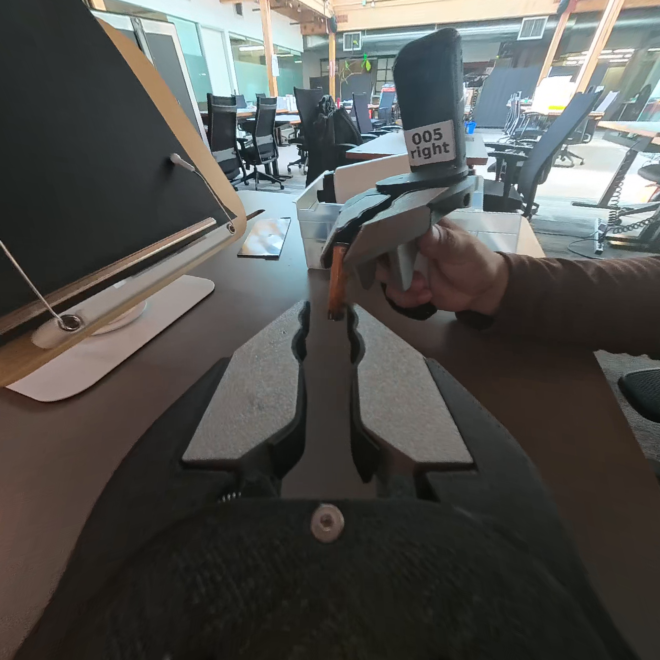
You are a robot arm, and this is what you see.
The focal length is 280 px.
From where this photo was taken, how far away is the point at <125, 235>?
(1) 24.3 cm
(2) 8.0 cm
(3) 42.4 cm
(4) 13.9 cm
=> 1
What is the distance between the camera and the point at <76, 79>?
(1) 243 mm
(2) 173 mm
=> 1
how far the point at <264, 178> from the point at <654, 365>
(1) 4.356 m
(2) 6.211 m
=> 1
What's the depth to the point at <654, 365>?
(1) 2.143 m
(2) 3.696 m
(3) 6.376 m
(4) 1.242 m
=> 4
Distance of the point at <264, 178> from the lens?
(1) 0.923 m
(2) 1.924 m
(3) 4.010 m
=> 3
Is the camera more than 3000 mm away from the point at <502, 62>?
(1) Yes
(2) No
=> 1
